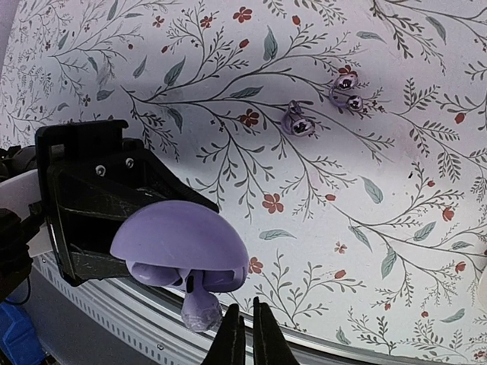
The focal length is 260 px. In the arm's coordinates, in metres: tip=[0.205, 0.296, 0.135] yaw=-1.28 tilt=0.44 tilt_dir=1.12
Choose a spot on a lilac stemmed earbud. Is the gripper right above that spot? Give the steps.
Lilac stemmed earbud: pixel (294, 123)
Where the gripper would land: (296, 221)
Gap right in the image ≈ 0.001 m
Gap up in the image ≈ 0.079 m
Image right, in the arm's axes = (cos(yaw), sin(yaw)) = (cos(-1.28), sin(-1.28)) = (0.287, -0.958)
Image up, in the arm's axes = (-sin(yaw), cos(yaw)) = (0.958, 0.287)
Move = gap right * image right + gap up * image up = 0.001 * (0.287, -0.958) + 0.079 * (0.958, 0.287) = (0.076, 0.022) m
Goal = tip + move = (0.205, 0.296) + (0.076, 0.022) = (0.281, 0.318) m
Distance to move = sqrt(0.076^2 + 0.022^2) = 0.079 m
Lined up (within 0.02 m)? 0.079 >= 0.02, so no
